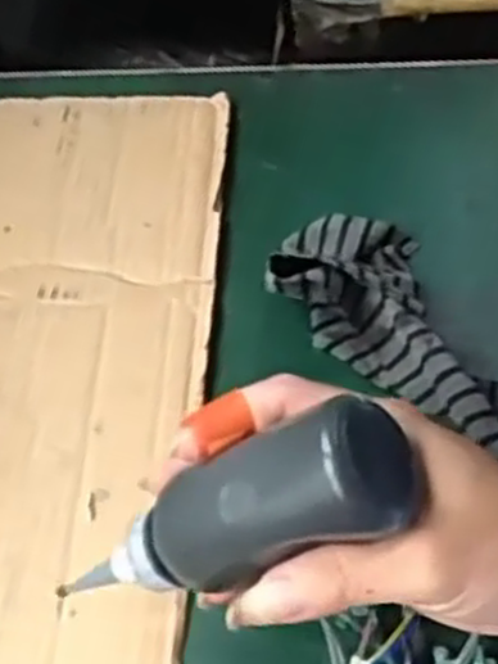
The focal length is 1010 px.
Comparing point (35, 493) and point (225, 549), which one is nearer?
point (225, 549)

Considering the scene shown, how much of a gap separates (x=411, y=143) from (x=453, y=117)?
0.106 feet

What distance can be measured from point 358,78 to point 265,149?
0.076 m

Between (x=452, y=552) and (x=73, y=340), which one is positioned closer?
(x=452, y=552)

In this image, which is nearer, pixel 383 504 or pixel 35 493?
pixel 383 504

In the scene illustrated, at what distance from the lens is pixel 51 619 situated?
42.7cm

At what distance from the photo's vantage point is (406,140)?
550mm

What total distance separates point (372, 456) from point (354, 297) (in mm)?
162

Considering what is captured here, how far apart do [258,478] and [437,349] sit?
0.153 meters

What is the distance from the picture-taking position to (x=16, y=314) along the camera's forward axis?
1.673 feet

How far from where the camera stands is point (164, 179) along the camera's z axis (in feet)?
1.778

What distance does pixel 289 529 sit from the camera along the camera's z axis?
0.312 m

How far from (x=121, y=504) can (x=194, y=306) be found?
4.14 inches

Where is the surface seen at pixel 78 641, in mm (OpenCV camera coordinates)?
(-70, 128, 422)

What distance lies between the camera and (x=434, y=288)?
1.636 ft

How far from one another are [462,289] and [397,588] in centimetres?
21.7

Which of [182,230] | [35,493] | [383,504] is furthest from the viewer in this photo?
[182,230]

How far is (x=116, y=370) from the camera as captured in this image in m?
0.486

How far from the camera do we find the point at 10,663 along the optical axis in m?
0.420

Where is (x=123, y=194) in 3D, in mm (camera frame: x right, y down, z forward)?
(-67, -74, 538)

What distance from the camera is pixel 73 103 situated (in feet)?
1.898

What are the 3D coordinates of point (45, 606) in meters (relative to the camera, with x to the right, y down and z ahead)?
(-0.086, 0.116, 0.430)

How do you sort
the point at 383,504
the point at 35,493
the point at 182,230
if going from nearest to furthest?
the point at 383,504 < the point at 35,493 < the point at 182,230
